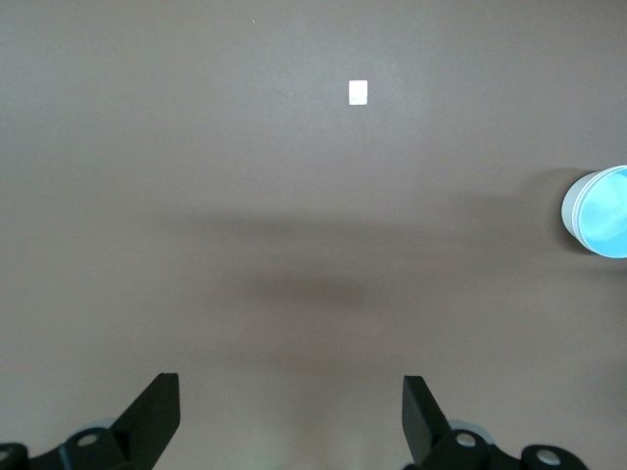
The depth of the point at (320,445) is 64.5 centimetres.
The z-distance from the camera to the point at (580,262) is 55.2 centimetres.
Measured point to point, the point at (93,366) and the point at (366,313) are 45.2 centimetres apart.
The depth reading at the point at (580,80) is 48.6 centimetres.
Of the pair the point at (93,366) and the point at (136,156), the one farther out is the point at (93,366).
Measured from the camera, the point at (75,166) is 52.8 centimetres away.
